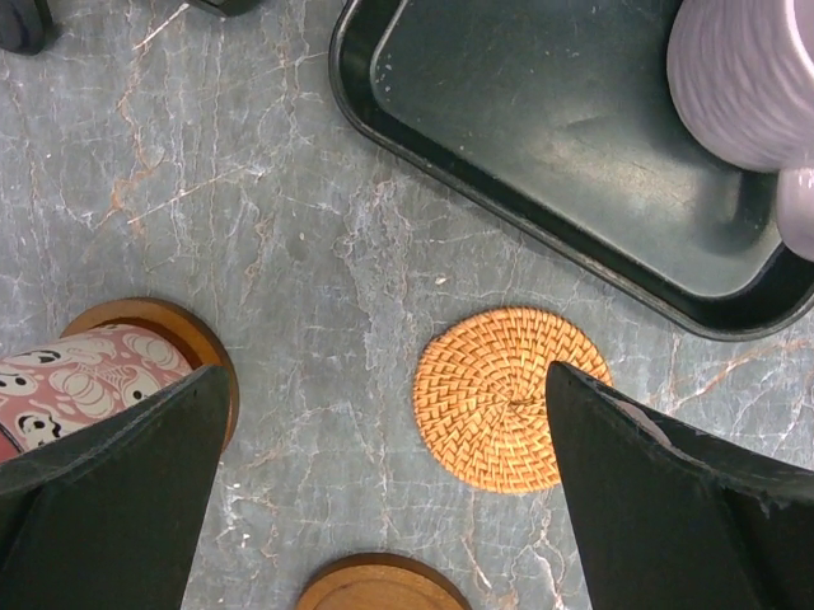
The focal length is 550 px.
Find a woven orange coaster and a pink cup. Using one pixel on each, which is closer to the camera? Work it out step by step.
Woven orange coaster: at (505, 397), depth ≈ 27.6 cm
Pink cup: at (34, 388), depth ≈ 20.1 cm
Comparison: 20.1 < 27.6
Answer: pink cup
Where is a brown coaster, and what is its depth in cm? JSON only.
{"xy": [187, 337], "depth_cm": 29.0}
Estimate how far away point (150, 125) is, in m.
0.286
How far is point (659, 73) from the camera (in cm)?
24.8
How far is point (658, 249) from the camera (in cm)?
26.0
